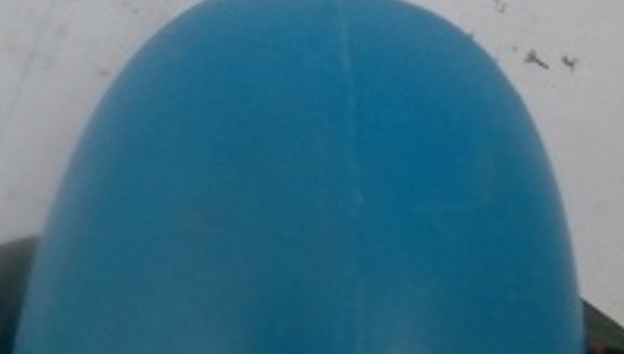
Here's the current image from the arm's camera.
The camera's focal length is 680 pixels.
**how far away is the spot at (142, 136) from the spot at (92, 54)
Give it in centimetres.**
13.7 cm

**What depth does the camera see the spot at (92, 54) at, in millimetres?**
201 mm

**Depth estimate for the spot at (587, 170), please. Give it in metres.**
0.237 m

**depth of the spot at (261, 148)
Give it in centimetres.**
7.5 cm

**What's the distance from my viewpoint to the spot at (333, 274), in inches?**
2.7 in

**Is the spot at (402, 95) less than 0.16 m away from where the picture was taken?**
Yes

